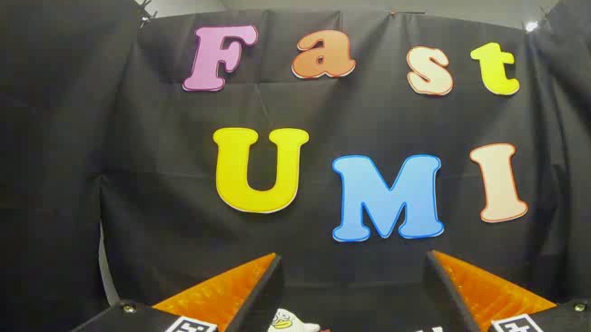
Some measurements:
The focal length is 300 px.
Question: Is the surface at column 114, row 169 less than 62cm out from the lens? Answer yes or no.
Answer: no

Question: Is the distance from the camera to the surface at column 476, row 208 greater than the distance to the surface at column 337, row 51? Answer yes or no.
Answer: no

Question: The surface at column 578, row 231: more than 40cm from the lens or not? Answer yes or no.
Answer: yes

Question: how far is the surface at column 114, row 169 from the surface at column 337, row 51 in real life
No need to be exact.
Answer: around 99cm

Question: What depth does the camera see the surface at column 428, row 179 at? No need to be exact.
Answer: around 88cm

